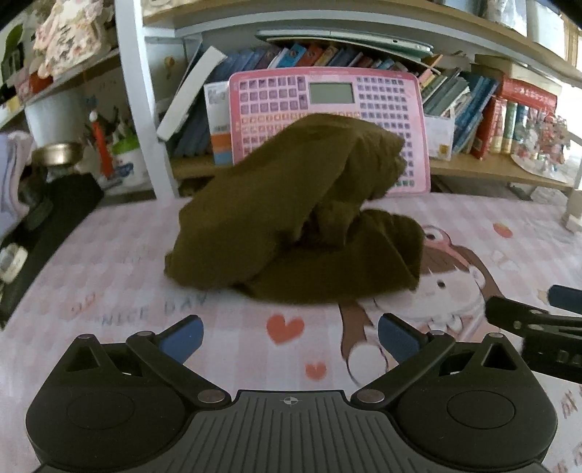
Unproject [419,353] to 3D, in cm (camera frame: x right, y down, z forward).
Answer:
(4.2, 3.4, 7.8)

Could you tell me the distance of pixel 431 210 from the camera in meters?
0.38

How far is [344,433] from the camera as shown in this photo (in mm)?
47

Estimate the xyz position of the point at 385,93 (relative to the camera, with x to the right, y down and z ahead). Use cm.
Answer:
(14.9, -25.3, 36.5)

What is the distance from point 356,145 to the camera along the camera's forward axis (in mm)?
243

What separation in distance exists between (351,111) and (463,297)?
307 mm

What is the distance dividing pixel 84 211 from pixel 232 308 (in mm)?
430

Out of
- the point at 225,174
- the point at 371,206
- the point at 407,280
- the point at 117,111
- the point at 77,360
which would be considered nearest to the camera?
the point at 77,360

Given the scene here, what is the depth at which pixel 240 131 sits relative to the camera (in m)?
0.37

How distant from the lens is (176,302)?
265 millimetres

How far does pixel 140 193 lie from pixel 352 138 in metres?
0.46

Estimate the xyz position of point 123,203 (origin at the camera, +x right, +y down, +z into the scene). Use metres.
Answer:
(-0.330, -0.093, 0.456)

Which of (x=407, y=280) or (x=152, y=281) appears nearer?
(x=407, y=280)

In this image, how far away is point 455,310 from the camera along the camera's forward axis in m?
0.23

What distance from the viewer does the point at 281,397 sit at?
0.06 metres

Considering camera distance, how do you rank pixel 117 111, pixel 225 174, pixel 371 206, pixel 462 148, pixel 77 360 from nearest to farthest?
pixel 77 360 < pixel 225 174 < pixel 371 206 < pixel 462 148 < pixel 117 111

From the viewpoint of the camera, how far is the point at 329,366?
0.670 ft

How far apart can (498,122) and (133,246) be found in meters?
0.77

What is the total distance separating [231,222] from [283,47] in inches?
14.28

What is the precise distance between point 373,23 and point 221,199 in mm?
454

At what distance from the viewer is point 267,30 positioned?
1.054ft

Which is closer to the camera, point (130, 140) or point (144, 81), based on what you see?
point (144, 81)

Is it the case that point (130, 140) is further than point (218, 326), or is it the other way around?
point (130, 140)
